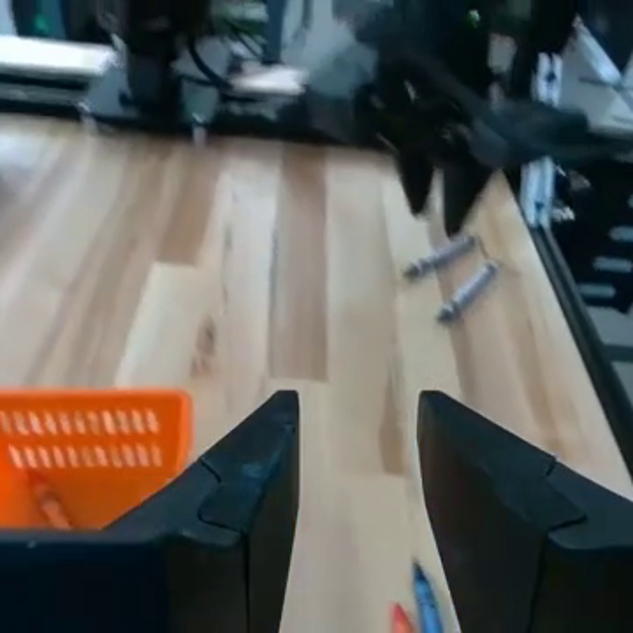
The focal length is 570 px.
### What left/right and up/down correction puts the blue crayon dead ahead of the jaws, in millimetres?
Right: 43 mm and down: 164 mm

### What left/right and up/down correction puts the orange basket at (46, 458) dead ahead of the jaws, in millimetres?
Left: 149 mm and down: 111 mm

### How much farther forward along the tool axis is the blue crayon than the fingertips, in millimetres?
Around 122 mm

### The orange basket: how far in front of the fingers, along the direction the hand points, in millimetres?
Around 155 mm

